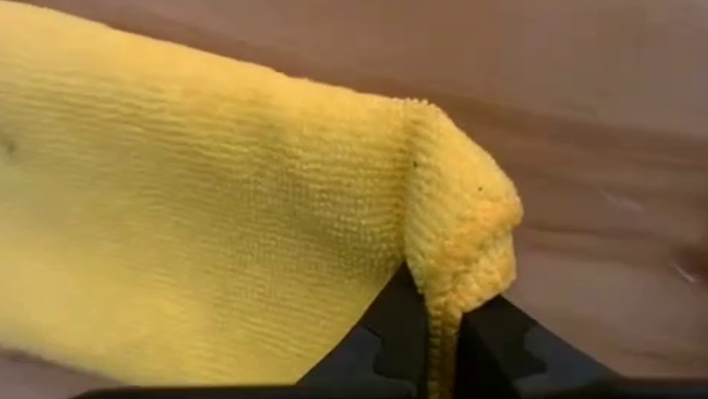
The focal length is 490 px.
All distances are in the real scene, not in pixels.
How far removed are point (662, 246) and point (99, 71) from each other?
0.149 meters

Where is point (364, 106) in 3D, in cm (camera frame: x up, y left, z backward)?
(2.2, -0.3, -11.3)

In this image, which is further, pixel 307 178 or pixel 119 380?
pixel 119 380

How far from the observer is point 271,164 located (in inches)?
4.66

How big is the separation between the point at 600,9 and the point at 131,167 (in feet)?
0.408

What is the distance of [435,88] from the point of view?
0.125 m

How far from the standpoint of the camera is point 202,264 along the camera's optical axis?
0.441ft

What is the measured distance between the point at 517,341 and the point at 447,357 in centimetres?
2.1

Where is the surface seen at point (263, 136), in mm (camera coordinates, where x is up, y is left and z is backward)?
(15, 21, -116)

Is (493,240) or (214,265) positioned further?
(214,265)

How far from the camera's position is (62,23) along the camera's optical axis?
128 millimetres

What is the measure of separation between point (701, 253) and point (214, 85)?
0.132 metres

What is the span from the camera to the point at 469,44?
12.2cm

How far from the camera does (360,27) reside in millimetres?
125

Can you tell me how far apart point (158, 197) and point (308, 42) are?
5.7 cm

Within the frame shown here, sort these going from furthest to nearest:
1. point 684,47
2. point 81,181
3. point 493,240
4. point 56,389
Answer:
point 56,389 > point 81,181 > point 684,47 > point 493,240

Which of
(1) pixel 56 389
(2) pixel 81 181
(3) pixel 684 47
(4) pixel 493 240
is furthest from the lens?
(1) pixel 56 389

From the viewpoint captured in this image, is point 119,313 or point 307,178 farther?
point 119,313

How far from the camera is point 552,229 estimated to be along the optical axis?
126mm

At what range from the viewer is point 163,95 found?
0.119m

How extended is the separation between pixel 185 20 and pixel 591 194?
0.117m

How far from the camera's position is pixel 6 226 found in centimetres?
14.5

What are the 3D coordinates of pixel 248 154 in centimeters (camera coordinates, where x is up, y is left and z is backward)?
(1.1, 2.5, -11.9)
